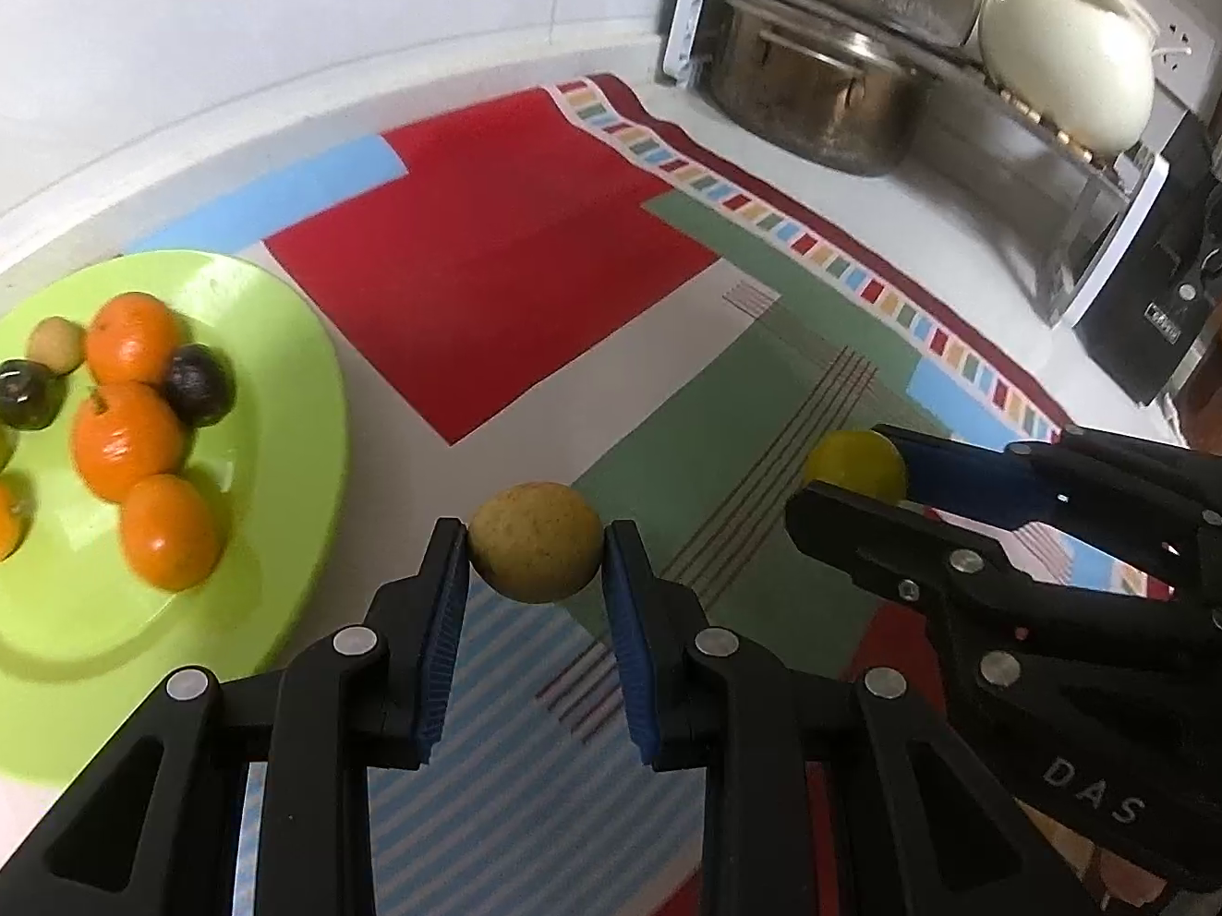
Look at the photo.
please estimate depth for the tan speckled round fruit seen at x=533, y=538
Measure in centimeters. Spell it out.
eleven centimetres
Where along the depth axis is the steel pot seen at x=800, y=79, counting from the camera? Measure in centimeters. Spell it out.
thirty-four centimetres
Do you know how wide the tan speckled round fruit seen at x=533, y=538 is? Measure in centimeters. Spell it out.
three centimetres
